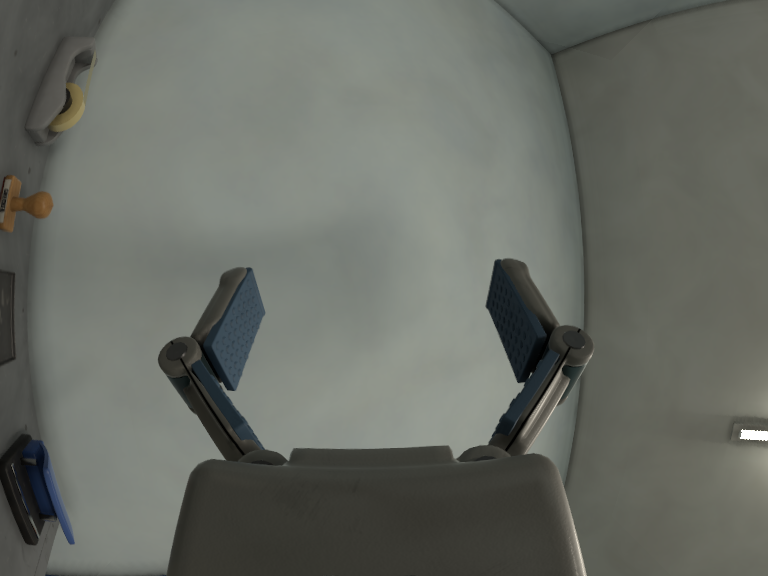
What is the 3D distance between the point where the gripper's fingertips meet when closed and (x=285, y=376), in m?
0.459

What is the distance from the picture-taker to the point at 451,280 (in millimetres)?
783

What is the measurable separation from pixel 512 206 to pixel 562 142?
2.171 feet

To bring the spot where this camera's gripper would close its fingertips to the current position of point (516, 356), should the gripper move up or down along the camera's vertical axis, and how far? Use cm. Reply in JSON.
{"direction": "down", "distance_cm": 2.5}

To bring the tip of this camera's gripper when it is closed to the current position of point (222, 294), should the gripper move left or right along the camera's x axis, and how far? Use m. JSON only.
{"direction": "left", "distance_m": 0.054}

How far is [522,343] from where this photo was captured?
0.105 m

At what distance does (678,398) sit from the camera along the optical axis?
0.921 metres

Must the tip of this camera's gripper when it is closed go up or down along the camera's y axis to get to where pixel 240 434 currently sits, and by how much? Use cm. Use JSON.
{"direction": "down", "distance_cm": 3.7}

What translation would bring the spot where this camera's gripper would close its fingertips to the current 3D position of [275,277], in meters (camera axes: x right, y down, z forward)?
(-0.174, -0.016, 0.398)

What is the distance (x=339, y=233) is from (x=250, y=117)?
0.884ft

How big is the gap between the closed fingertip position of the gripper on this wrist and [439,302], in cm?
63.5

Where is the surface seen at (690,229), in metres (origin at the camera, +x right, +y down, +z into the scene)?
(1.200, -0.229, 0.918)

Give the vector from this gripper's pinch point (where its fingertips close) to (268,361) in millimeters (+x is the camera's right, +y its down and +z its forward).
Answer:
(-185, 121, 386)

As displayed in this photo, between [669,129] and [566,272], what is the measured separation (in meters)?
0.815

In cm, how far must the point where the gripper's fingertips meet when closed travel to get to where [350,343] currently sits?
49.4

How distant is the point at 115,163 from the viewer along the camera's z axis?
37.2 centimetres

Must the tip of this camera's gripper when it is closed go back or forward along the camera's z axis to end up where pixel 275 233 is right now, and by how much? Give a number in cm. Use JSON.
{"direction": "forward", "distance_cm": 39.9}

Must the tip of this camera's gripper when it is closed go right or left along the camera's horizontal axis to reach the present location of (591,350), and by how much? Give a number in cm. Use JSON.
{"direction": "right", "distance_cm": 6.6}

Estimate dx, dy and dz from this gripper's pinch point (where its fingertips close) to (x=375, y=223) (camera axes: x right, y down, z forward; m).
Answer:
(-0.013, -0.126, 0.521)

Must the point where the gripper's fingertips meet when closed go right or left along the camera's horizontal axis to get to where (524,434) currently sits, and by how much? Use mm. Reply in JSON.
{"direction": "right", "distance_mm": 40}
